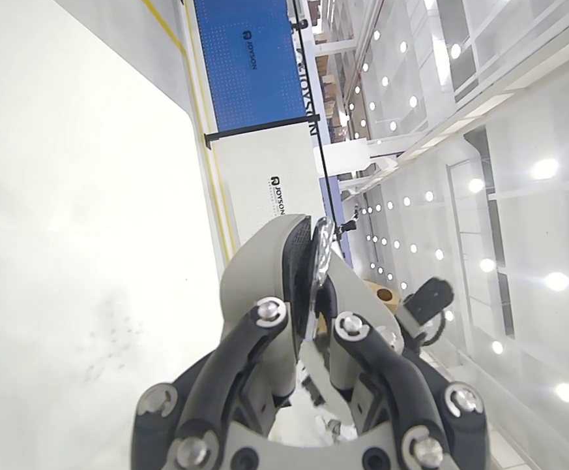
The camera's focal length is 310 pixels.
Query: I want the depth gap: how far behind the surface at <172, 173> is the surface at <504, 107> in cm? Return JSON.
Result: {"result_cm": 649.9}
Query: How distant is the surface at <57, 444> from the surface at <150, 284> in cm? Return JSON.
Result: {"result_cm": 21.1}
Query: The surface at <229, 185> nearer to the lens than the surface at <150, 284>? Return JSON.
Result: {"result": false}
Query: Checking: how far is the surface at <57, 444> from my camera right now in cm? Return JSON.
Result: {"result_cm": 24.4}
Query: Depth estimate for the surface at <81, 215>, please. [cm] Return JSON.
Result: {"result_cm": 32.4}
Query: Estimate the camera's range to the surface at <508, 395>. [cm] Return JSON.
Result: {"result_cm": 764.9}
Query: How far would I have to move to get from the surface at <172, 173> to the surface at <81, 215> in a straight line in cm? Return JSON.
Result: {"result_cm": 25.5}
